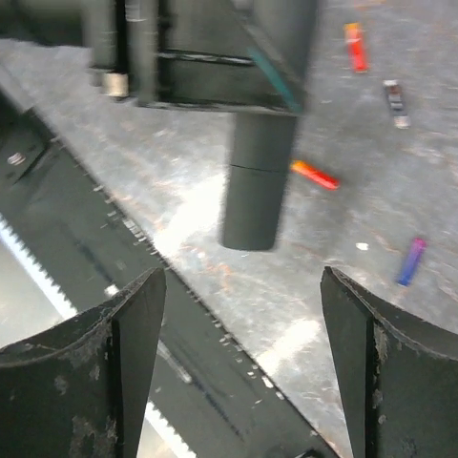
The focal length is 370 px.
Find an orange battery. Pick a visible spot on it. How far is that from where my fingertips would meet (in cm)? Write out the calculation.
Where the fingertips would meet: pixel (241, 275), depth ≈ 14.9 cm
Orange battery: pixel (354, 35), depth ≈ 32.4 cm
Forward = object depth - fingertip depth = 32.4 - 14.9 = 17.5 cm
Right of the fingertips ≈ 9.6 cm
Down from the fingertips ≈ -18.8 cm
Distance = √(forward² + right² + down²) = √(17.5² + 9.6² + (-18.8)²) = 27.4 cm
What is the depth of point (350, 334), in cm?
10.8
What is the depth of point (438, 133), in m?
0.320
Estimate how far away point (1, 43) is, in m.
0.417
